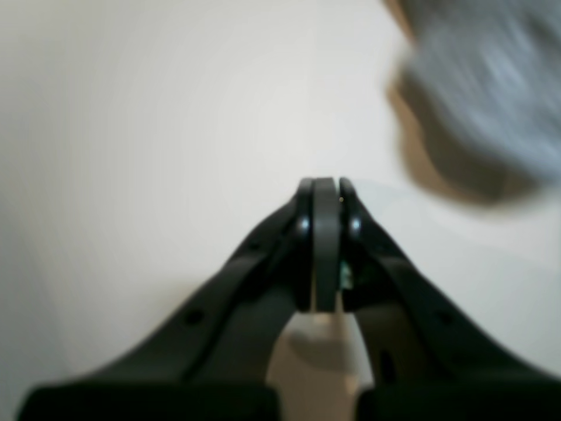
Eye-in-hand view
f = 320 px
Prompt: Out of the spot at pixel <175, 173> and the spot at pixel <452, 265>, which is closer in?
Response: the spot at pixel <452, 265>

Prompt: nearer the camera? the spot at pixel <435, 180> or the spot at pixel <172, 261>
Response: the spot at pixel <435, 180>

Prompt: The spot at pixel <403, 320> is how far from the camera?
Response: 2.5 in

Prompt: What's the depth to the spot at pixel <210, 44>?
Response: 5.9 in

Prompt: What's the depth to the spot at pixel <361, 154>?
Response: 4.9 in

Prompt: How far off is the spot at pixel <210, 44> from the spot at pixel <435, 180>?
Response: 4.6 in

